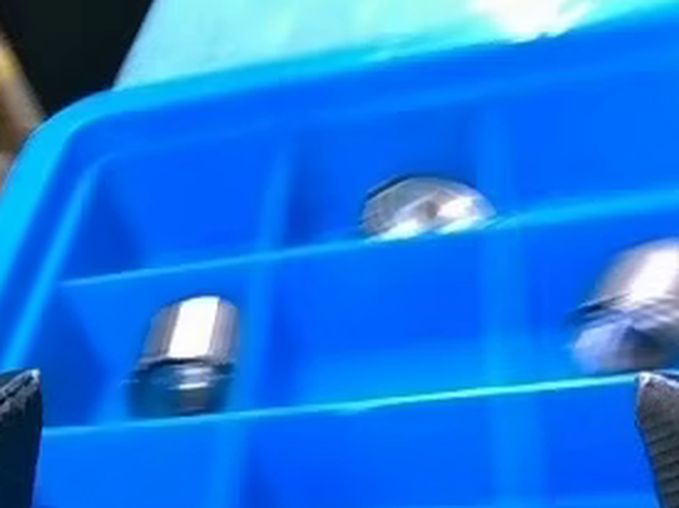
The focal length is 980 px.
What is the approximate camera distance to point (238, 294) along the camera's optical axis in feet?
0.672

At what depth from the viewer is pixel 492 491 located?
0.171 m

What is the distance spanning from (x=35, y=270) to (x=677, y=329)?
0.128 m

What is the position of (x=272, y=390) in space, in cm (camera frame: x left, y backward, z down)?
(1.3, -19.5, 2.8)

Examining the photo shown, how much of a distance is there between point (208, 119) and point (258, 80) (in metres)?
0.015

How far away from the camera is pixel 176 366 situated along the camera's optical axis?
193mm

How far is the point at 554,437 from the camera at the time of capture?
16.6cm

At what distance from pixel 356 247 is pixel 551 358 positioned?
4.3cm

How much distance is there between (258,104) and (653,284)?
0.096 meters

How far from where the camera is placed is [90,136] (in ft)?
0.762

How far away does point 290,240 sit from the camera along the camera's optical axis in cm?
23.5

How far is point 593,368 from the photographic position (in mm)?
183

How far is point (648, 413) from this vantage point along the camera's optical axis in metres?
0.106

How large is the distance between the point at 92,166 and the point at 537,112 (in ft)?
0.339

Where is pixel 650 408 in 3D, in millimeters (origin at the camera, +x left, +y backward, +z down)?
(-32, -106, 16)

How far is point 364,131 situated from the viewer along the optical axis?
22.5cm

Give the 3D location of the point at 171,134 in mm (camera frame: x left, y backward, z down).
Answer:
(40, -231, -28)
